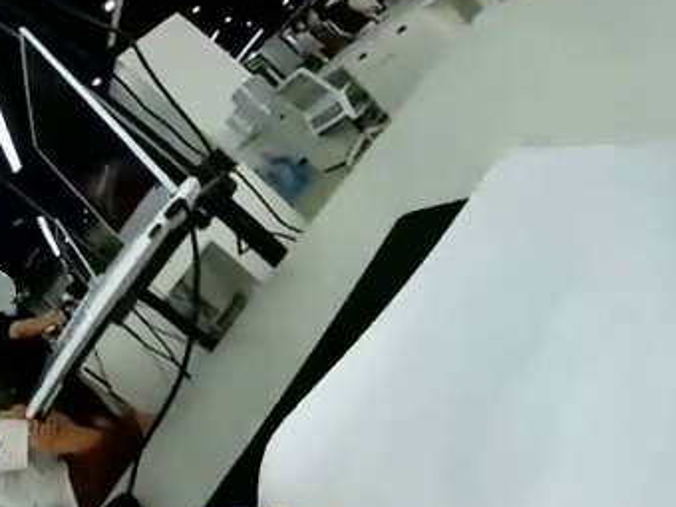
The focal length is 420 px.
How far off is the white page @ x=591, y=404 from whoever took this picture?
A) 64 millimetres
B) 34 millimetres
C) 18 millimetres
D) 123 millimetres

D) 123 millimetres

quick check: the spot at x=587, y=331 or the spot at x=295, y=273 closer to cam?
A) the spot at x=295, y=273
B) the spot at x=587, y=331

B) the spot at x=587, y=331

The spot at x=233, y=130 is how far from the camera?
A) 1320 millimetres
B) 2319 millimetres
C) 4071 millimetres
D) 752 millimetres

C) 4071 millimetres

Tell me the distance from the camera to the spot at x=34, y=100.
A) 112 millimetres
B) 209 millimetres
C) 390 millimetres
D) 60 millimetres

C) 390 millimetres

